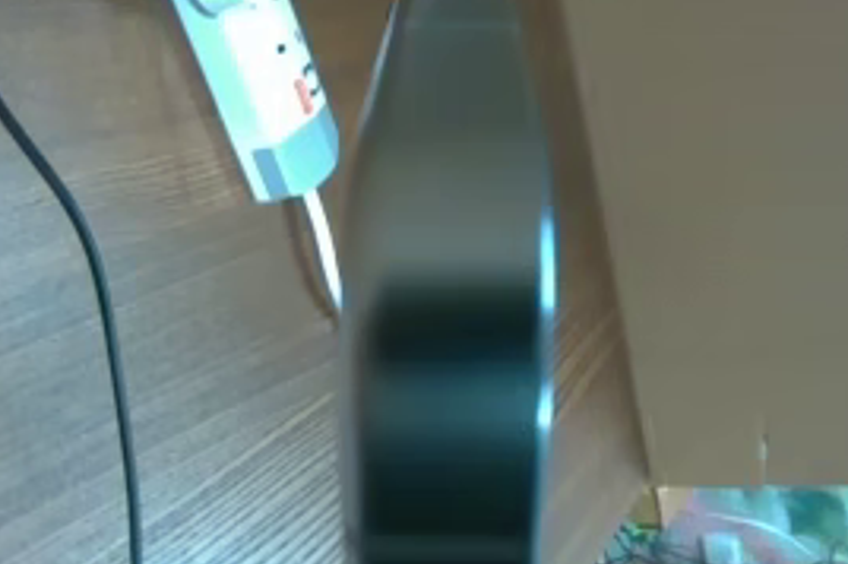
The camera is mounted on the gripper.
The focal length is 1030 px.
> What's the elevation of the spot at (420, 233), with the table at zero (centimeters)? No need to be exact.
33 centimeters
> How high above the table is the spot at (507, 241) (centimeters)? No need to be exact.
34 centimeters
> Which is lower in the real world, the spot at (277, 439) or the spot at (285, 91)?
the spot at (277, 439)
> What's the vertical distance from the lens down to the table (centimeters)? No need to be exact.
36 centimeters
